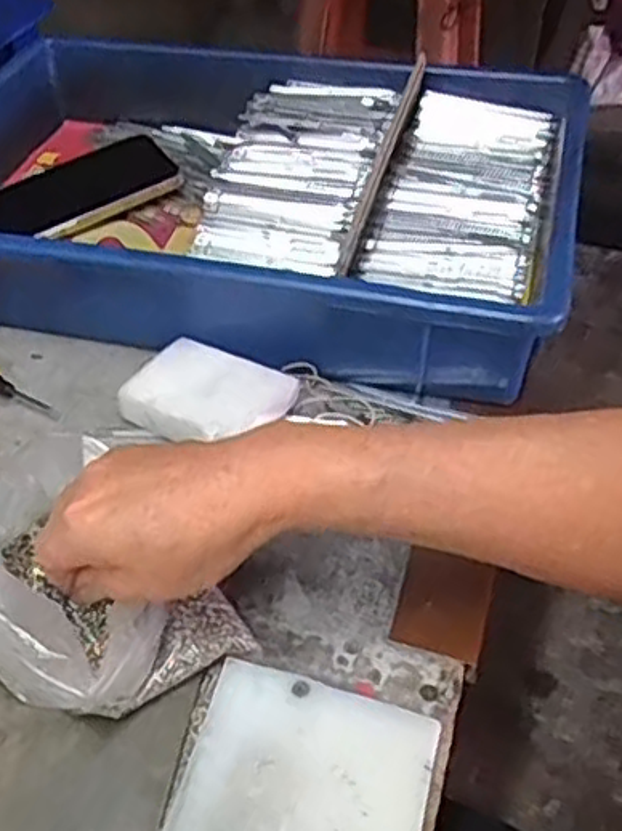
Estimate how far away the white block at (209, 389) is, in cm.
49.9
